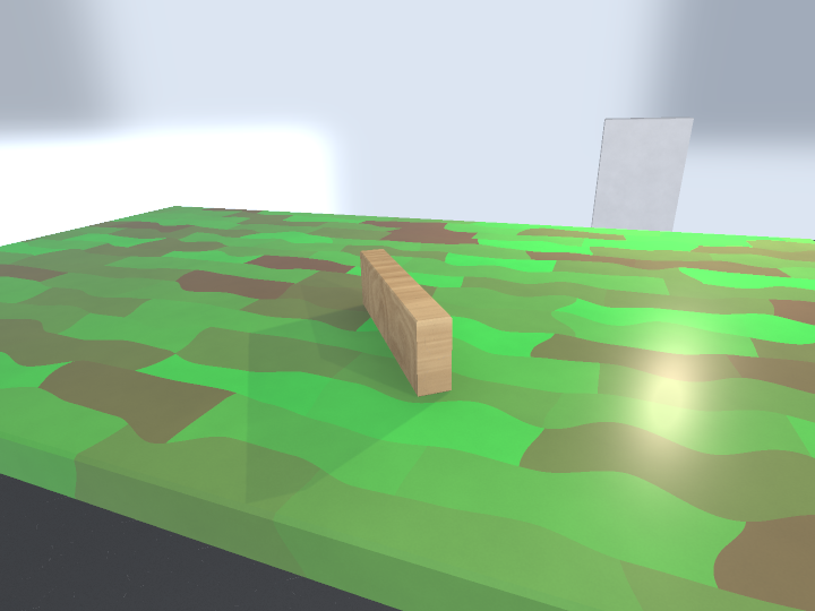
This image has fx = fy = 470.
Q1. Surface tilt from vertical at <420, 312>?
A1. 89°

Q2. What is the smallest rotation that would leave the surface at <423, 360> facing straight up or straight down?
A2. 90°

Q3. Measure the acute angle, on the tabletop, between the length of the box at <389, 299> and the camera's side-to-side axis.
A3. 73°

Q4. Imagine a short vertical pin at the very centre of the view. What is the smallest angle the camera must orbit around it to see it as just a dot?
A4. 68°

